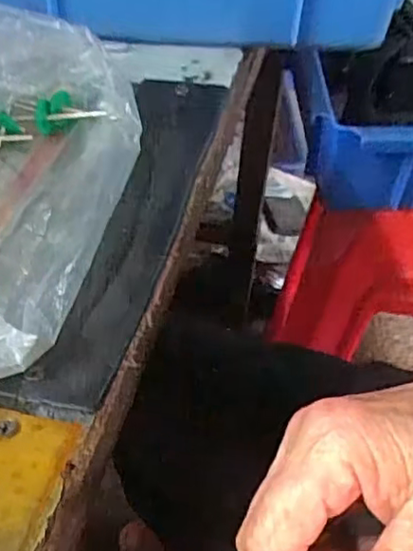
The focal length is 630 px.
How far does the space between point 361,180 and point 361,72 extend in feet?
0.485

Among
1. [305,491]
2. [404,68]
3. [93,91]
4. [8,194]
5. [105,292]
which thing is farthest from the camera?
[404,68]

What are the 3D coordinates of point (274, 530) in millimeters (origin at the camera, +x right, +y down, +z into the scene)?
(21, 78, 186)

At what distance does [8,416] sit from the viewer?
0.708ft

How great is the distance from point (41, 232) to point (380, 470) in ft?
0.536

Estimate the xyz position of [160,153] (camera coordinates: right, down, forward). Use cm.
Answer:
(-2.5, -6.0, 34.1)

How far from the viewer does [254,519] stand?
19.2 cm

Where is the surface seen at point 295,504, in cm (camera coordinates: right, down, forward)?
(2.7, 7.0, 18.7)

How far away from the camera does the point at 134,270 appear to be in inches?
10.55

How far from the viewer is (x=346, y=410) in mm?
193

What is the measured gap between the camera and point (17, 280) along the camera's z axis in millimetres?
242

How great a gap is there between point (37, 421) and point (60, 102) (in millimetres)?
201

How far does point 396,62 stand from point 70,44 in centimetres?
35.9

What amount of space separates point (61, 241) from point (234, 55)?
0.230 metres

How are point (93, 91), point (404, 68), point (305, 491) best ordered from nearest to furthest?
point (305, 491) → point (93, 91) → point (404, 68)

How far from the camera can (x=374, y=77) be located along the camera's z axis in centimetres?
61.9

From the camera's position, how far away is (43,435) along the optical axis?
211 millimetres

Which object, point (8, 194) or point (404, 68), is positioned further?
point (404, 68)

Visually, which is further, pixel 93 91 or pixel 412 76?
pixel 412 76

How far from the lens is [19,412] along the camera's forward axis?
217 mm

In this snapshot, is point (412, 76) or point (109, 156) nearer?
point (109, 156)

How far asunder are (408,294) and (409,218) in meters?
0.079

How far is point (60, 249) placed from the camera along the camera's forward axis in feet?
0.848
